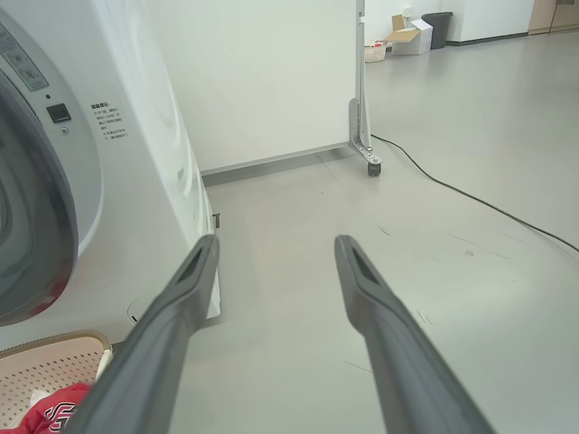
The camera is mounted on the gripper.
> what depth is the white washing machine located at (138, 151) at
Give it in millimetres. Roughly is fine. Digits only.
359
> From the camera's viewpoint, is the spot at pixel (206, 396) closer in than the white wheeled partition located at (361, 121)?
Yes.
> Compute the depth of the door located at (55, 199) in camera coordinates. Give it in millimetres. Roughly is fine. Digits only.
278
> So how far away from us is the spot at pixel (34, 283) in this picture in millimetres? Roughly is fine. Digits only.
341
